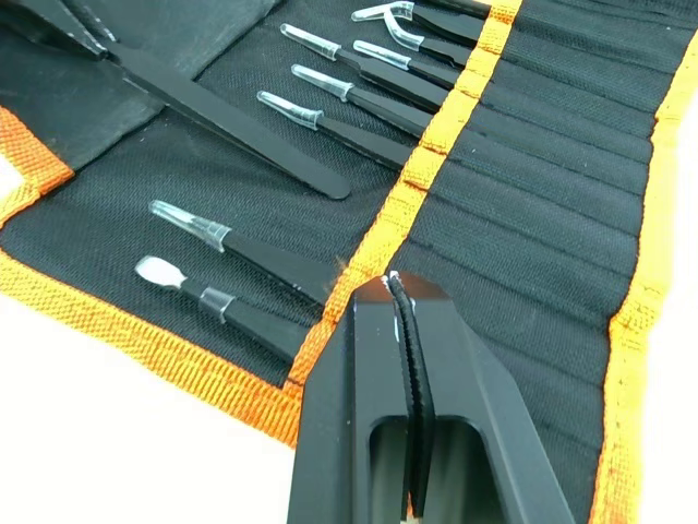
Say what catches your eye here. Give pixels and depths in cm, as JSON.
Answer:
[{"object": "tool roll", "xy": [567, 165], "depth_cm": 13.7}]

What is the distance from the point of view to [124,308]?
0.349ft

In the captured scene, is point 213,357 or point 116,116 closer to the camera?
point 213,357

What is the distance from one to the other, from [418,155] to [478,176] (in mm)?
20

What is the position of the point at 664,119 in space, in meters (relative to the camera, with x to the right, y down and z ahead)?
(0.111, -0.049, 0.146)

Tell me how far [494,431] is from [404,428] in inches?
0.48

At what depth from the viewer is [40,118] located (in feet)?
0.429

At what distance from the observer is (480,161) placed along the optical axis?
0.137 metres

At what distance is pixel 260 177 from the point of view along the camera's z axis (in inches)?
5.11

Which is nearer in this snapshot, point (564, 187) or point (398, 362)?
point (398, 362)

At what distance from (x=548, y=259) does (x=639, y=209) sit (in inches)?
1.52

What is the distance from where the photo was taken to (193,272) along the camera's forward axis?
113 mm

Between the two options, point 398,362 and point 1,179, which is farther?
point 1,179

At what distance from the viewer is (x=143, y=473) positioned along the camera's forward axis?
91 millimetres

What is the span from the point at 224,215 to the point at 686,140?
150 mm

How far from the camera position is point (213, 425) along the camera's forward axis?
0.096 m

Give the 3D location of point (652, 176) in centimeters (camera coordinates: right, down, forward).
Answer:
(9.9, -2.7, 13.5)

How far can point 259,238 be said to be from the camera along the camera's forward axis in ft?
0.389
